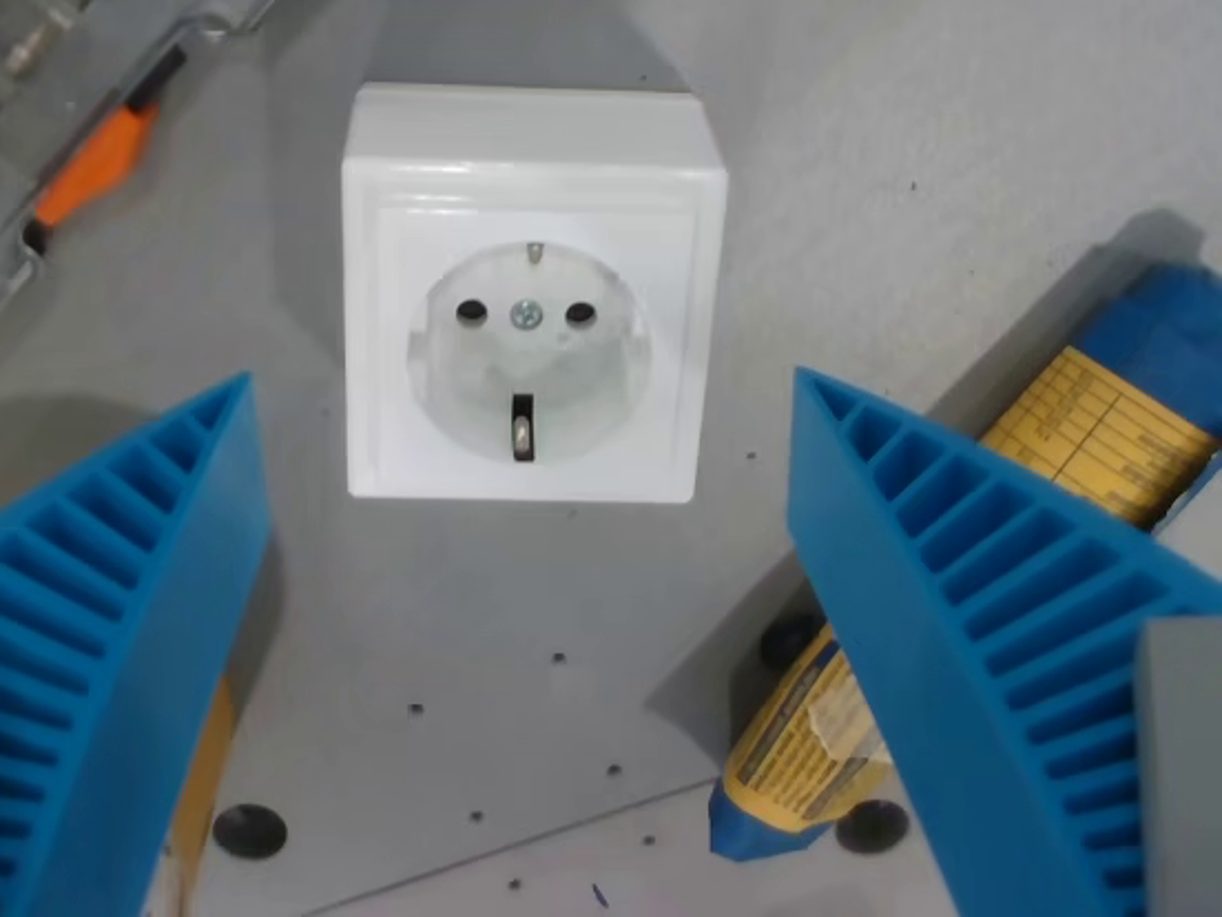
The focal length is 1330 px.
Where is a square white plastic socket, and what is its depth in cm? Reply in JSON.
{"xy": [530, 231], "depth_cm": 21.0}
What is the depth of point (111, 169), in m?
0.233
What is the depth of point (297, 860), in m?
0.335
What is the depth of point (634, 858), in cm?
33.8
